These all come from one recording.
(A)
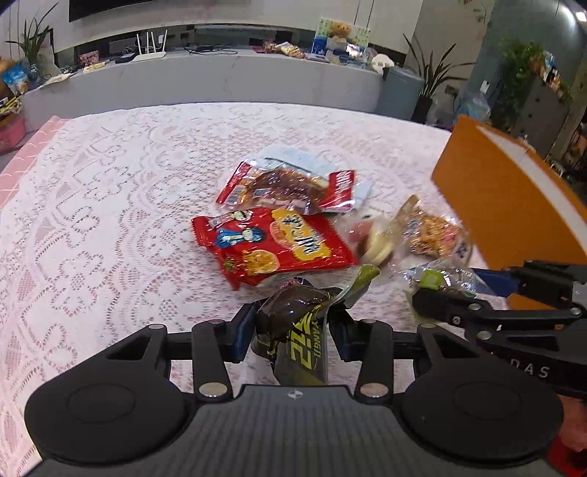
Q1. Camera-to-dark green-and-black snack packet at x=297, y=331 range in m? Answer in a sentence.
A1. As far as I can tell, the dark green-and-black snack packet at x=297, y=331 is 0.114 m from the camera.

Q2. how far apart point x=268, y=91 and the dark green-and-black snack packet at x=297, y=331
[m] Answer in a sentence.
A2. From point x=268, y=91 to the dark green-and-black snack packet at x=297, y=331 it is 1.626 m.

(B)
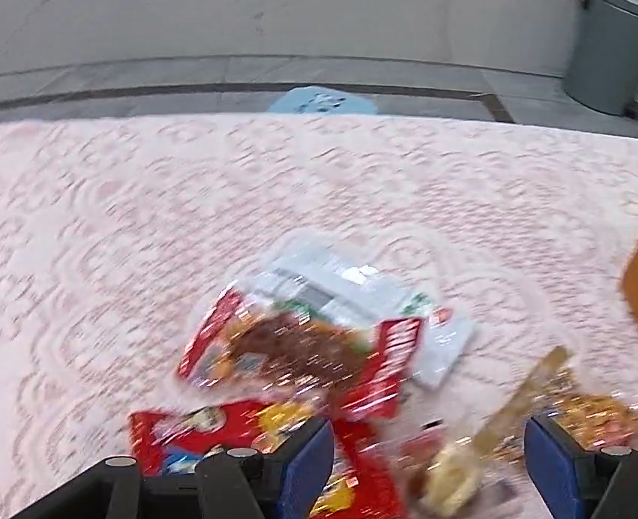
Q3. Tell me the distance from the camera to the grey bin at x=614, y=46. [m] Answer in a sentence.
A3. The z-distance from the camera to the grey bin at x=614, y=46 is 1.378 m.

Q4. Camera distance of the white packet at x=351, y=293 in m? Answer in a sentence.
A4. Seen from the camera, the white packet at x=351, y=293 lies at a depth of 0.342 m.

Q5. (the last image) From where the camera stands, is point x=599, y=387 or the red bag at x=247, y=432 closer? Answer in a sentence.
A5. Between point x=599, y=387 and the red bag at x=247, y=432, the one that comes first in depth is the red bag at x=247, y=432.

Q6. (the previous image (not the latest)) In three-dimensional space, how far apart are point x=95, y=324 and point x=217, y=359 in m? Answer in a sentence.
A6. Measured in 3D, the distance from point x=95, y=324 to point x=217, y=359 is 0.157 m.

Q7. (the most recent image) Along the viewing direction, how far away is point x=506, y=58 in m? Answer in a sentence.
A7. The distance between the lens and point x=506, y=58 is 1.610 m.

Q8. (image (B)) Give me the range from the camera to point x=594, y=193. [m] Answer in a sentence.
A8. Point x=594, y=193 lies at roughly 0.464 m from the camera.

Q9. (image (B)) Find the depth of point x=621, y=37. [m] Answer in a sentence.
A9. The camera sees point x=621, y=37 at a depth of 1.346 m.

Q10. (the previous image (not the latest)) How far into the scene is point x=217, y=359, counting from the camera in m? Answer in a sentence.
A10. The photo places point x=217, y=359 at a depth of 0.075 m.

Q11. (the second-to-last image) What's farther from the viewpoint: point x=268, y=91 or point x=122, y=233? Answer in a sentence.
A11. Of point x=268, y=91 and point x=122, y=233, the more distant from the viewpoint is point x=268, y=91.

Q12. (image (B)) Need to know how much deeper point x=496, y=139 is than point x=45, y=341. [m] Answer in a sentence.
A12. Compared with point x=45, y=341, point x=496, y=139 is farther from the lens by 0.198 m.

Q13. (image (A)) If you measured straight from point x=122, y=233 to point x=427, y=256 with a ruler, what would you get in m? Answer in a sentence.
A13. The segment joining point x=122, y=233 and point x=427, y=256 has a length of 0.306 m.

